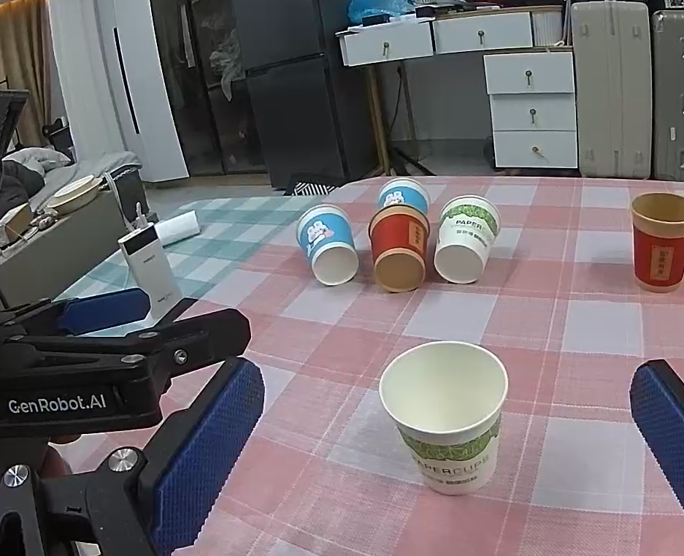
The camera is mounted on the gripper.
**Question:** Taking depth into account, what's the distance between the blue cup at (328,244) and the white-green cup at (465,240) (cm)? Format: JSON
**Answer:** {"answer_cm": 15.7}

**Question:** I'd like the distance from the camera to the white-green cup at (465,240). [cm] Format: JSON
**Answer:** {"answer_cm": 45.7}

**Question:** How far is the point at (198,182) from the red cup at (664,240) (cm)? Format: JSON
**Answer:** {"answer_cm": 315.3}

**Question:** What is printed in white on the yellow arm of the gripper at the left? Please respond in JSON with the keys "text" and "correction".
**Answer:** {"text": "GenRobot.AI", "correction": "The arm of the gripper is black, not yellow."}

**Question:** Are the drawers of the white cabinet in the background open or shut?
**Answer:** Shut

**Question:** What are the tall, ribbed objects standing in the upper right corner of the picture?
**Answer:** Suitcases

